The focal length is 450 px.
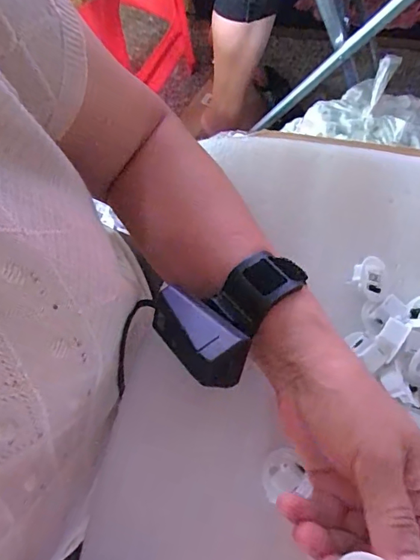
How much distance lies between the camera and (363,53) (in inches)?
47.47

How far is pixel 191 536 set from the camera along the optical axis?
0.962 feet

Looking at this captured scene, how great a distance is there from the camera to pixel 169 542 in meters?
0.29

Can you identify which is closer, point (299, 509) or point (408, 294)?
point (299, 509)

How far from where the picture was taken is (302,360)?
0.815ft

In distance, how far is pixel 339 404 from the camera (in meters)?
0.23

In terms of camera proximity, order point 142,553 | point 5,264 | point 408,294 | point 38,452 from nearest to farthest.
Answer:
point 5,264, point 38,452, point 142,553, point 408,294

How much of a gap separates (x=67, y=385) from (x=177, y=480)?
0.13 meters

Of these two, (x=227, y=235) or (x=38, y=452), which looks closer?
(x=38, y=452)

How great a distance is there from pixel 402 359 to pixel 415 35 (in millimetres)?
1361

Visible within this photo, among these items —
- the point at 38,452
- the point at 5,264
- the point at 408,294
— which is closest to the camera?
the point at 5,264

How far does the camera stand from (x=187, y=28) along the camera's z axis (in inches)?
51.40

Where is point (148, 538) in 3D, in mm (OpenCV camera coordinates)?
(-40, 171, 294)

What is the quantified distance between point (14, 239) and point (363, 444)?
188 mm

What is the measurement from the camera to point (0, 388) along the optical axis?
0.20 m

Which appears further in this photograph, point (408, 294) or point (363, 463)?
point (408, 294)

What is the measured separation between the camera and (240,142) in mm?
367

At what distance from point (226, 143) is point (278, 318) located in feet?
0.58

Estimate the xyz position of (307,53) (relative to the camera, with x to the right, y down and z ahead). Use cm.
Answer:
(28.7, -67.0, 131.8)

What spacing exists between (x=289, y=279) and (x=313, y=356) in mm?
49

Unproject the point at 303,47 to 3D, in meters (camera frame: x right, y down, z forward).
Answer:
(0.277, -0.686, 1.317)

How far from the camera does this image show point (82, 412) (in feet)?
0.84

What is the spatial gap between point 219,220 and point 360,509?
0.19 meters
